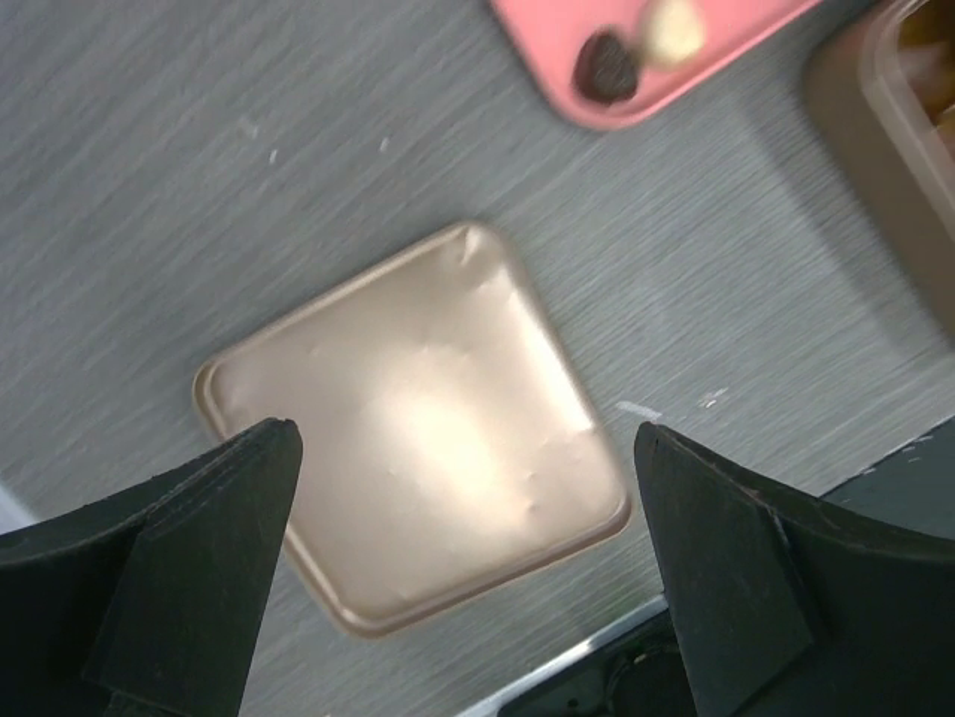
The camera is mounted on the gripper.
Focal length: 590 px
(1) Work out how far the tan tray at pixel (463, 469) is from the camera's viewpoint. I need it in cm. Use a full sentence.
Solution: As far as I can tell, the tan tray at pixel (463, 469) is 32.1 centimetres from the camera.
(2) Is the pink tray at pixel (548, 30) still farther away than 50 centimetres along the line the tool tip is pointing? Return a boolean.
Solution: false
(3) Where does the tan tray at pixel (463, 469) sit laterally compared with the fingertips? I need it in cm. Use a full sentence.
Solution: Seen from the wrist camera, the tan tray at pixel (463, 469) is offset from the fingertips by 0.4 centimetres to the left.
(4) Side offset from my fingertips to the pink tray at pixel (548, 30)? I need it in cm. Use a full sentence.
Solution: Taken left-right from the claw, the pink tray at pixel (548, 30) is located 3.7 centimetres to the right.
